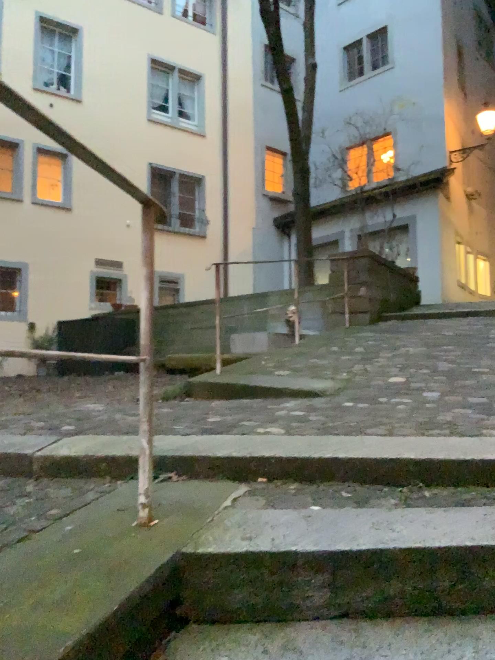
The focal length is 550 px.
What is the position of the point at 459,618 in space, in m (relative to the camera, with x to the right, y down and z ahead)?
(0.50, 0.70, 1.30)

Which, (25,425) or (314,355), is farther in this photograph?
(314,355)

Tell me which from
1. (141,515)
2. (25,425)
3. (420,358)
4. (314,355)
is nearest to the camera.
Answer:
(141,515)

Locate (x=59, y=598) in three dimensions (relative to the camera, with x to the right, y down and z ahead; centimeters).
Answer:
(-34, 50, 100)

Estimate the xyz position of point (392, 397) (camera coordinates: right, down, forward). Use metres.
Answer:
(0.76, 0.39, 2.88)

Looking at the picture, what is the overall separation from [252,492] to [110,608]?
850mm

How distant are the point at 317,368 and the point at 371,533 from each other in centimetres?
241

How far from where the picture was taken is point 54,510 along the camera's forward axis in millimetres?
1566

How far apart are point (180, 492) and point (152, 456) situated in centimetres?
31

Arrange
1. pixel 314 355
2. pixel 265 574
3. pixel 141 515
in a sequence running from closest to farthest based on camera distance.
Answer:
1. pixel 265 574
2. pixel 141 515
3. pixel 314 355

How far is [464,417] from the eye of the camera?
7.98 feet

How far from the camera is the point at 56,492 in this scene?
5.69ft

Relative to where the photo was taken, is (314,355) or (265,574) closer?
(265,574)

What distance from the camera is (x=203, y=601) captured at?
1.30m

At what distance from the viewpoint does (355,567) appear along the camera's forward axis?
1.32 metres

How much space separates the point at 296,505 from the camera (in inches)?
64.0

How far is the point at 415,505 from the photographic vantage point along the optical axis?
1.62 m

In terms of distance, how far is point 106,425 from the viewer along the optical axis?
99.7 inches

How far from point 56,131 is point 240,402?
2.18m

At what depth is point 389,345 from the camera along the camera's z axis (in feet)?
14.5

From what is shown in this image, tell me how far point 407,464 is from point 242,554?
87 cm

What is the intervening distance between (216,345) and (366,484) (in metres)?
2.14

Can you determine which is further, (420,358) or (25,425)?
(420,358)
